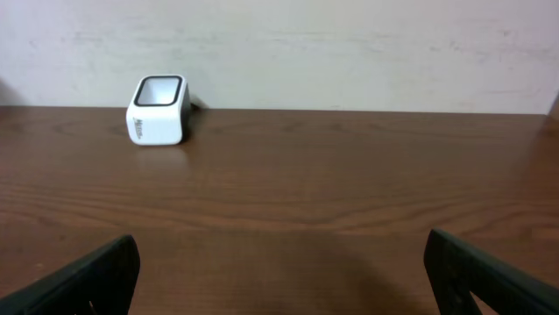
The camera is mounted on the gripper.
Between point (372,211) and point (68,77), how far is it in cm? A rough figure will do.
approximately 65cm
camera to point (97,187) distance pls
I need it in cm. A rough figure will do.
approximately 38cm
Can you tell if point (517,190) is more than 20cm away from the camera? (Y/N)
Y
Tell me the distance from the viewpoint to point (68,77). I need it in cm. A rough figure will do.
approximately 58cm
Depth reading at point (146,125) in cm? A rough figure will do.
approximately 45cm
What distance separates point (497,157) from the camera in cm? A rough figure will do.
approximately 45cm
